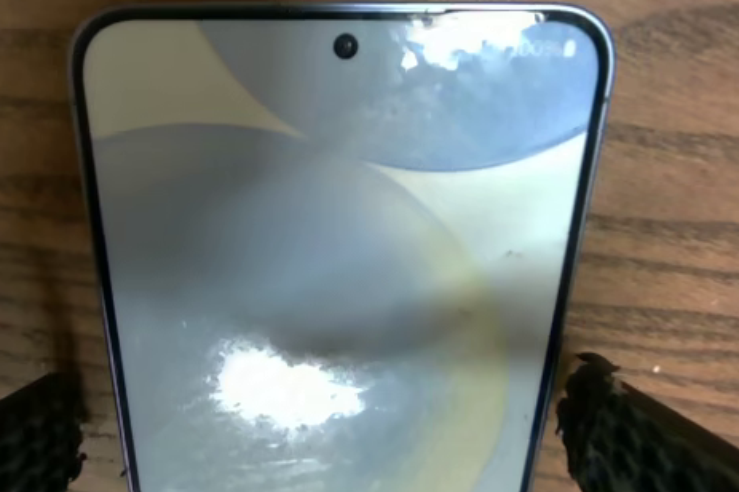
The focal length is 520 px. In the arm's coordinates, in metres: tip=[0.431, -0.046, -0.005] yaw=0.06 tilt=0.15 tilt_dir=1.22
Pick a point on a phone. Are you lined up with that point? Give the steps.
Phone: at (339, 149)
Where the gripper would land: (300, 400)
Gap right in the picture ≈ 0.006 m
Gap up in the picture ≈ 0.047 m
Picture right, in the arm's axes = (cos(yaw), sin(yaw)) = (cos(0.06), sin(0.06)) = (0.998, 0.060)
Picture up, in the arm's axes = (-sin(yaw), cos(yaw)) = (-0.060, 0.998)
Move = gap right * picture right + gap up * picture up = 0.006 * (0.998, 0.060) + 0.047 * (-0.060, 0.998) = (0.003, 0.047) m
Target = tip + move = (0.431, -0.046) + (0.003, 0.047) = (0.434, 0.001) m
Distance to move = sqrt(0.003^2 + 0.047^2) = 0.047 m
Lined up (within 0.02 m)? 0.047 >= 0.02, so no
